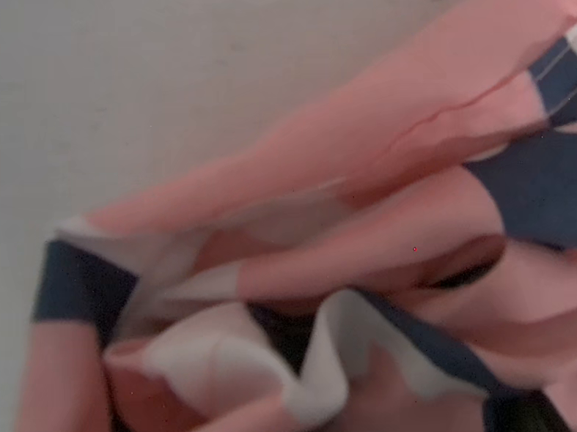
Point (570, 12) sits 7.5 cm from the camera.
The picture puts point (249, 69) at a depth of 8.8 cm.
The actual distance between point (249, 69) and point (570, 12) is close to 5.8 cm.
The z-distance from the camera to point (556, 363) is 8.0 cm.
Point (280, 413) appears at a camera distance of 8.3 cm.
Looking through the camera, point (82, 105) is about 9.2 cm away.
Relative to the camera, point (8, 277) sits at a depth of 10.1 cm.
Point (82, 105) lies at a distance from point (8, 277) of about 3.1 cm.
